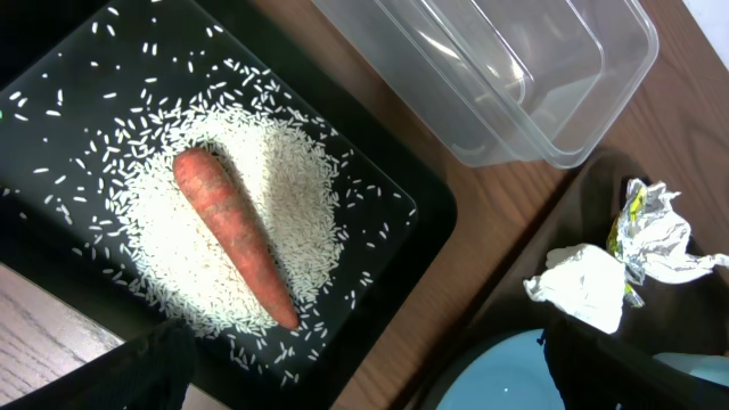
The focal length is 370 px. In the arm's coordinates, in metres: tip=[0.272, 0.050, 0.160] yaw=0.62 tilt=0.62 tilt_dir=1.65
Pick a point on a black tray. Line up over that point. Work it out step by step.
Black tray: at (34, 254)
Spot straight below the gripper: (281, 270)
Gap right in the image ≈ -0.133 m
Gap up in the image ≈ 0.013 m
Image right, in the arm's axes = (cos(yaw), sin(yaw)) = (cos(0.62), sin(0.62)) = (0.814, 0.581)
Image up, in the arm's axes = (-sin(yaw), cos(yaw)) = (-0.581, 0.814)
Move = gap right × image right + gap up × image up = -0.133 × (0.814, 0.581) + 0.013 × (-0.581, 0.814) = (-0.116, -0.067) m
New position = tip + move = (0.272, 0.050) + (-0.116, -0.067) = (0.156, -0.017) m
Length of the move = √((-0.116)² + (-0.067)²) = 0.134 m
Lined up to begin with (within 0.02 m)? 0.134 ≥ 0.02, so no
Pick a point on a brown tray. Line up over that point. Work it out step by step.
Brown tray: at (679, 324)
Spot straight below the gripper: (281, 270)
Gap right in the image ≈ 0.404 m
Gap up in the image ≈ -0.067 m
Image right, in the arm's axes = (cos(yaw), sin(yaw)) = (cos(0.62), sin(0.62)) = (0.814, 0.581)
Image up, in the arm's axes = (-sin(yaw), cos(yaw)) = (-0.581, 0.814)
Move = gap right × image right + gap up × image up = 0.404 × (0.814, 0.581) + (-0.067) × (-0.581, 0.814) = (0.368, 0.180) m
New position = tip + move = (0.272, 0.050) + (0.368, 0.180) = (0.640, 0.230) m
Length of the move = √(0.368² + 0.180²) = 0.410 m
Lined up to begin with (within 0.02 m)? 0.410 ≥ 0.02, so no
